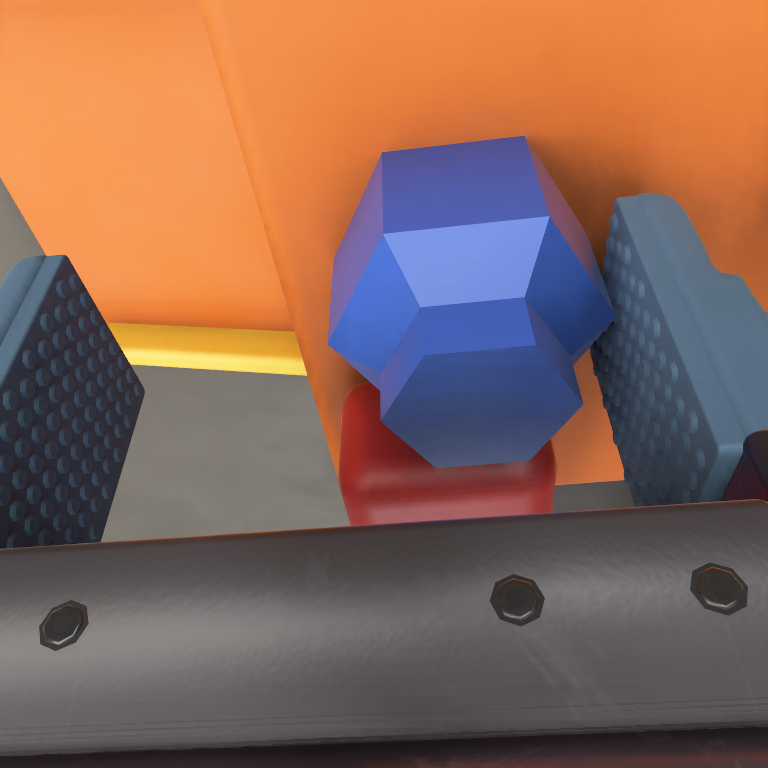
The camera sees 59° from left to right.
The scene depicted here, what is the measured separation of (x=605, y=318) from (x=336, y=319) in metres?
0.044

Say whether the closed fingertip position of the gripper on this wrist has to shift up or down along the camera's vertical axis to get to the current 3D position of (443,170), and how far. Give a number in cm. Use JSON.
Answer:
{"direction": "up", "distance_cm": 1.9}

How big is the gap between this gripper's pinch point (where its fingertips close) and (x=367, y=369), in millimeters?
22

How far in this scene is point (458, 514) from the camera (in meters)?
0.136

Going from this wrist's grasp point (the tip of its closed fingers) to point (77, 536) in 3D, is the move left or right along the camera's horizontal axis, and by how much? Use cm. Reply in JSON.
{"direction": "left", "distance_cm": 4.5}

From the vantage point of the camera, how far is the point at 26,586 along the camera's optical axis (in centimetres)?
6.8

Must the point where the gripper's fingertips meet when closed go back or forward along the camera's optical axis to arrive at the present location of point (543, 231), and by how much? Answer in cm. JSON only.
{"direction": "back", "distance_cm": 3.3}

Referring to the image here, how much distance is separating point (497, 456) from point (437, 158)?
50 millimetres

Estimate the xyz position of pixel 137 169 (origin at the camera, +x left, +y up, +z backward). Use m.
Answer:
(0.072, 0.063, -0.199)

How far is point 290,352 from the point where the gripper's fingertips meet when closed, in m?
0.103

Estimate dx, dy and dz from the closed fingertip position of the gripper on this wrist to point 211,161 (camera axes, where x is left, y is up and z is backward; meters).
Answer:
(0.042, 0.048, -0.061)

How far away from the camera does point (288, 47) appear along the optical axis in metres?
0.103

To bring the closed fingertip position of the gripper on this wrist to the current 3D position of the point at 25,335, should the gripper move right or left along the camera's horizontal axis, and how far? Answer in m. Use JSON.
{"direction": "left", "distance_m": 0.049}

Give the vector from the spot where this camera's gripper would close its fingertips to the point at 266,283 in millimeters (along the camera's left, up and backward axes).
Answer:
(32, 18, -92)

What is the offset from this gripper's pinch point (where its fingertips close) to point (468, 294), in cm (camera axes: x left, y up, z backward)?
(-1.9, -0.2, 3.2)

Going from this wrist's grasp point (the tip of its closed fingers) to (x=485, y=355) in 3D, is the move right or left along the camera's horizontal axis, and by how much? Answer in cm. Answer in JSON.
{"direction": "right", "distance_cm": 2.1}

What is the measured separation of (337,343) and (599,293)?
4.3cm

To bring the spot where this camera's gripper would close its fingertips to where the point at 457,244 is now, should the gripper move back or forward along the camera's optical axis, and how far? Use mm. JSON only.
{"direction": "back", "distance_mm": 32}

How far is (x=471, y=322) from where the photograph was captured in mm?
95

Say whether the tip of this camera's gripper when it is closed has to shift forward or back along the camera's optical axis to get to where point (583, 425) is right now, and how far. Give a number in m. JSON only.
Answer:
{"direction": "forward", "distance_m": 0.039}
